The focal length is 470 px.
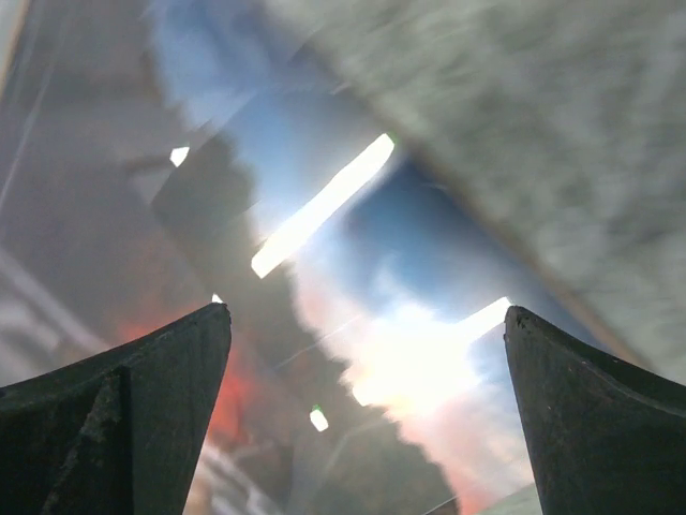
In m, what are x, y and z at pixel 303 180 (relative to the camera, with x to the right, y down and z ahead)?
(-0.016, -0.031, 0.193)

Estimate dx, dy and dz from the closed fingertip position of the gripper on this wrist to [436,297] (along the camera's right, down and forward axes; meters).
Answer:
(0.031, -0.002, 0.039)

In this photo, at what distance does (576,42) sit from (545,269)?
78 mm

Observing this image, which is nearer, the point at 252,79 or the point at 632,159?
the point at 632,159

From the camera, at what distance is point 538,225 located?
0.164 metres

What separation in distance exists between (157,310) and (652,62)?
0.786 feet

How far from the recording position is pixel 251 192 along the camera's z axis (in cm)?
20.4

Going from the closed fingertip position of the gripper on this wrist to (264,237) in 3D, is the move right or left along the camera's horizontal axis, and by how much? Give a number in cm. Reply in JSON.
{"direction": "left", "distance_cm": 4.2}

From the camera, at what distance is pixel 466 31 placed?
151mm

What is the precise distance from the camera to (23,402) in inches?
2.91

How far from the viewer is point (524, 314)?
0.127m

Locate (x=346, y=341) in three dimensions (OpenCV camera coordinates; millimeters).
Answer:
(2, 38, 212)

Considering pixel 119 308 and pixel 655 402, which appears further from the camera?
pixel 119 308

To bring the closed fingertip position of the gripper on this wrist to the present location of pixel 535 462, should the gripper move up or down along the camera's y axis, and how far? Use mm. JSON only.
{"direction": "down", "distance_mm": 35}

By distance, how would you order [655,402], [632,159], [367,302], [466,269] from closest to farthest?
[655,402], [632,159], [466,269], [367,302]

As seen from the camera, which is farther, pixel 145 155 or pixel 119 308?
pixel 119 308

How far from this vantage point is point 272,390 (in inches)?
9.37

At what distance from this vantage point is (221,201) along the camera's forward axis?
0.211 m

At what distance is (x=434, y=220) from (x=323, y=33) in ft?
0.262

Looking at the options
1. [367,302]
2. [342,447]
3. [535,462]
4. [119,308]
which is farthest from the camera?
[119,308]

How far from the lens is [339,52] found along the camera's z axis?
0.169m

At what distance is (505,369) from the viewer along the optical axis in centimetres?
18.7

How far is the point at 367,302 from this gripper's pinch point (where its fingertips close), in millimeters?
52

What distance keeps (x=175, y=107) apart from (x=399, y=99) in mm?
99

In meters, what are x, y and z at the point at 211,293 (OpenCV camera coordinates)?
(-0.063, 0.017, 0.231)

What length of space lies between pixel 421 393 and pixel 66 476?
15.3 centimetres

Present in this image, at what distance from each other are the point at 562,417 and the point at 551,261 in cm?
8.3
